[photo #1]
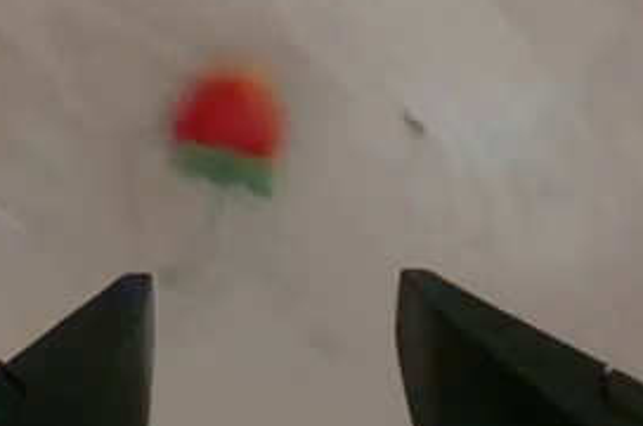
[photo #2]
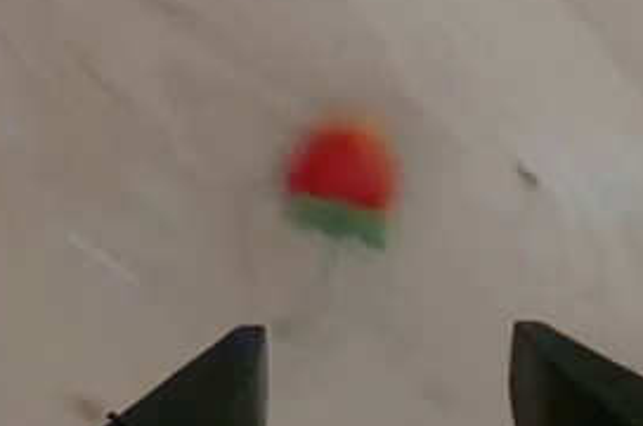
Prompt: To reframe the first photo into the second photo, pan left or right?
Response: left

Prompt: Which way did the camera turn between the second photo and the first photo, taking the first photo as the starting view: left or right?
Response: left

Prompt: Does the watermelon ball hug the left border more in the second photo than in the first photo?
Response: no

